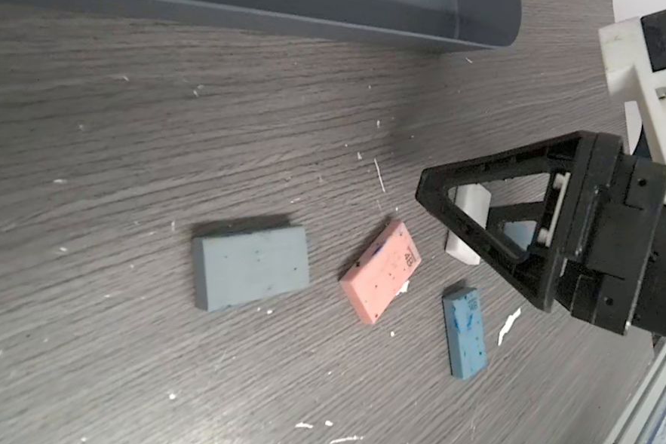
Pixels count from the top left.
Camera distance of the blue eraser at column 464, row 304?
11.7 inches from the camera.
How far does the grey eraser at column 247, row 267 extend at its longest?
I'd guess 1.8 inches.
In the actual world, the blue eraser at column 464, row 304 is how far from the pink eraser at column 373, row 283?
Approximately 3.0 inches.
From the camera, how far is the pink eraser at column 373, row 283?
9.6 inches.
At what distance from the camera does the grey eraser at column 247, row 267 appear?
Estimated at 7.6 inches.
